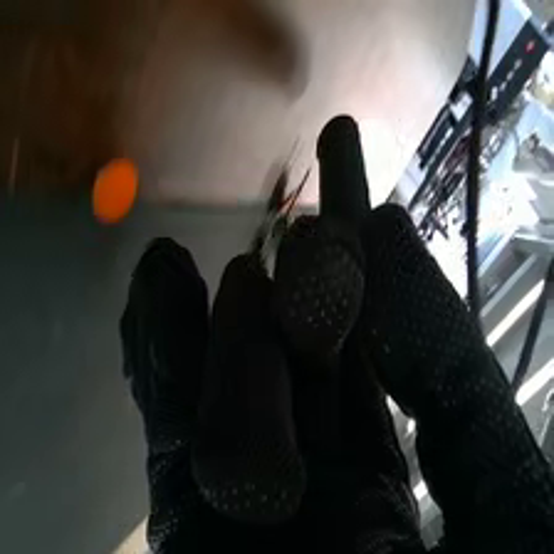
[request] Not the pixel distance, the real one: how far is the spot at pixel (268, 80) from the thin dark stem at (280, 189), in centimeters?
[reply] Just about 5.4 cm.
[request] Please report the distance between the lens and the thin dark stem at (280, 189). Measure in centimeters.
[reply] It's 16.3 cm away.
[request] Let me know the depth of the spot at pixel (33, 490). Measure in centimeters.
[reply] Maybe 13.7 cm.
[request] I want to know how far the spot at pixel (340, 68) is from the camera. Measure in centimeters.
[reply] I'd say 14.4 cm.
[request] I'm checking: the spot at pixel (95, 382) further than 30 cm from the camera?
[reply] No.
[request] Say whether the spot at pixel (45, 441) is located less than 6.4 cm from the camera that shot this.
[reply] No.
